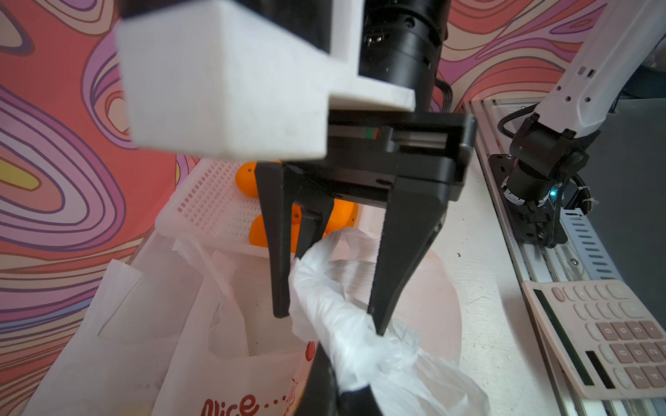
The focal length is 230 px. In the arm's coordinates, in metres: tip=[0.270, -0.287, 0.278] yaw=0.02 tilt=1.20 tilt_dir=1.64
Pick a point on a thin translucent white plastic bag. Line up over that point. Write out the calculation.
Thin translucent white plastic bag: pixel (348, 335)
Going straight down, the gripper lands at: (365, 395)
Gap right in the image ≈ 0.007 m, ignoring height (the point only appears left of the landing spot because of the viewpoint)
Gap up in the image ≈ -0.003 m
Image right, in the arm's axes = (cos(yaw), sin(yaw)) = (cos(0.02), sin(0.02)) = (1.000, 0.020)
Image up, in the arm's axes = (-sin(yaw), cos(yaw)) = (-0.020, 1.000)
Move = gap right * image right + gap up * image up = 0.007 * (1.000, 0.020) + (-0.003) * (-0.020, 1.000) = (0.007, -0.003) m
Target = tip + move = (0.270, -0.287) + (0.007, -0.003) = (0.277, -0.290) m
Length of the move = sqrt(0.007^2 + (-0.003)^2) = 0.008 m
Lined up already (within 0.02 m)? 0.008 < 0.02, so yes
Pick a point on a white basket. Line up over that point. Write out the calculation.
White basket: pixel (209, 208)
Going straight down, the gripper lands at: (365, 395)
Gap right in the image ≈ -0.283 m
Gap up in the image ≈ 0.278 m
Image right, in the arm's axes = (cos(yaw), sin(yaw)) = (cos(0.02), sin(0.02)) = (1.000, 0.020)
Image up, in the arm's axes = (-sin(yaw), cos(yaw)) = (-0.020, 1.000)
Move = gap right * image right + gap up * image up = -0.283 * (1.000, 0.020) + 0.278 * (-0.020, 1.000) = (-0.289, 0.272) m
Target = tip + move = (0.270, -0.287) + (-0.289, 0.272) = (-0.019, -0.015) m
Length of the move = sqrt((-0.289)^2 + 0.272^2) = 0.397 m
Lined up already (within 0.02 m)? 0.397 >= 0.02, so no
